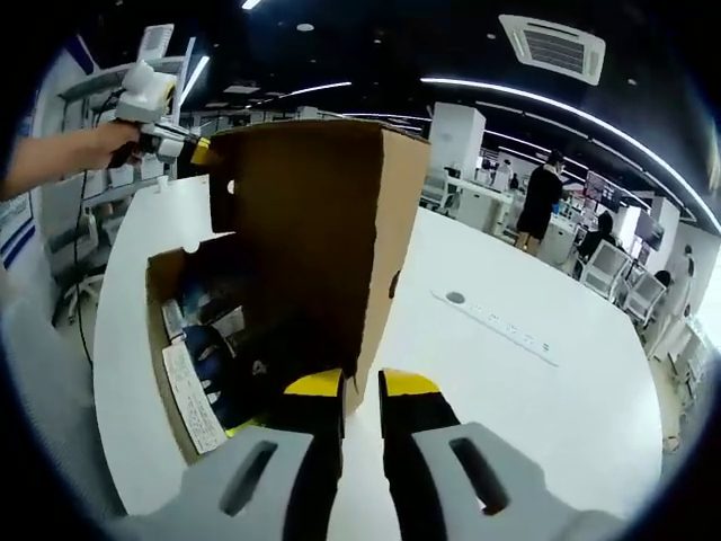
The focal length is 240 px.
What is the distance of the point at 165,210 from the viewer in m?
0.643

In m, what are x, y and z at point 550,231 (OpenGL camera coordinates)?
(2.203, 0.408, -2.104)

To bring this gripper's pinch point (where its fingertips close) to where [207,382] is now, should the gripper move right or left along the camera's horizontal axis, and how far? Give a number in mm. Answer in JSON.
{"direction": "left", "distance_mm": 142}

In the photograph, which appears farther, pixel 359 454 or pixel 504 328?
pixel 504 328

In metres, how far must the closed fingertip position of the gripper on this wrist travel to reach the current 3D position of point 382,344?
0.188

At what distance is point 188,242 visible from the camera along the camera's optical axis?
46.7cm

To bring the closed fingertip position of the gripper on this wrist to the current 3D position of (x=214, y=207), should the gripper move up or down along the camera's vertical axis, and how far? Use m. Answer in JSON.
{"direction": "up", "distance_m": 0.143}

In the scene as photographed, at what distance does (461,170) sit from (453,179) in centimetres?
213.3

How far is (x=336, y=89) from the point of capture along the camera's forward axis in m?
4.712

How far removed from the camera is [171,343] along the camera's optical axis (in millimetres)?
200

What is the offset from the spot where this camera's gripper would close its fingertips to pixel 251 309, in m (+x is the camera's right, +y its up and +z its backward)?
(-0.143, 0.004, -0.134)

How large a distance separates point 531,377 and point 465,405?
139 millimetres

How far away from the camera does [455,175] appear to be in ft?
15.398

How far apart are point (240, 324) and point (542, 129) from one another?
633.2 centimetres

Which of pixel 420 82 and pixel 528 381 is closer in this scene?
pixel 528 381

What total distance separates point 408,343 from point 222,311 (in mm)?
246

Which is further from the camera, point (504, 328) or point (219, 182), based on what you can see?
point (504, 328)

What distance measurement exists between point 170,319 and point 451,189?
3.427 meters

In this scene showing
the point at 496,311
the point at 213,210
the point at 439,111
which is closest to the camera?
the point at 213,210

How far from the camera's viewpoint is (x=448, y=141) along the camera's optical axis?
4667 mm

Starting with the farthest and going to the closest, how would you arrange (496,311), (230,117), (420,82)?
(230,117) > (420,82) > (496,311)

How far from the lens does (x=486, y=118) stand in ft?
15.011

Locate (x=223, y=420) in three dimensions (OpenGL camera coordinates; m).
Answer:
(-0.102, -0.114, -0.126)

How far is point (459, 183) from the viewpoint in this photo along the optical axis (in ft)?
9.635

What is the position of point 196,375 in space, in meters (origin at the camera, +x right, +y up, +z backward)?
(-0.141, -0.093, -0.151)

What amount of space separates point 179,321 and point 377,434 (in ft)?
0.878

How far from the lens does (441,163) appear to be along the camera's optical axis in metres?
4.929
